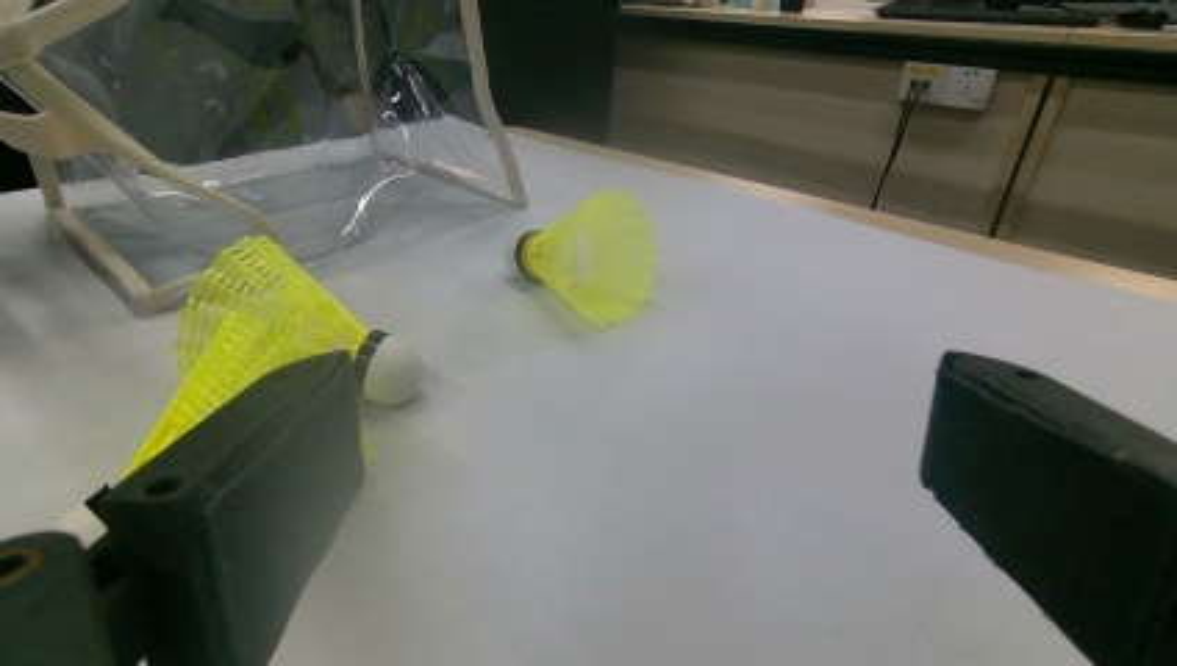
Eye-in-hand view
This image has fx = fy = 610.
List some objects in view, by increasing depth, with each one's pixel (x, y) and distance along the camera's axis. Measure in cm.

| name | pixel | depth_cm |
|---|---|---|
| yellow shuttlecock | [253, 312] | 21.4 |
| yellow shuttlecock | [600, 256] | 32.0 |
| white power outlet | [964, 87] | 122.7 |
| white power outlet | [934, 76] | 125.2 |

